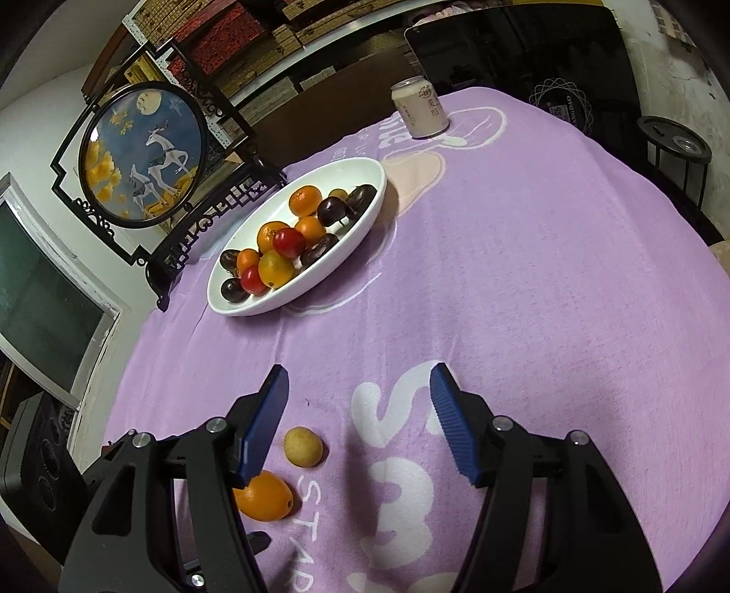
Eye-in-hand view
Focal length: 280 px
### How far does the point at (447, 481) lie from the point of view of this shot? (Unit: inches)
The camera is 4.3 inches from the point at (447, 481).

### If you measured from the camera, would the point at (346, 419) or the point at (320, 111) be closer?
Going with the point at (346, 419).

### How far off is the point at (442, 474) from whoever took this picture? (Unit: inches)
Looks like 4.4 inches.

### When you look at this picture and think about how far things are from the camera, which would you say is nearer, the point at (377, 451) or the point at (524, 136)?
The nearer one is the point at (377, 451).

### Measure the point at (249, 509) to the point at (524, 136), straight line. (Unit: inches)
Roughly 16.2 inches.

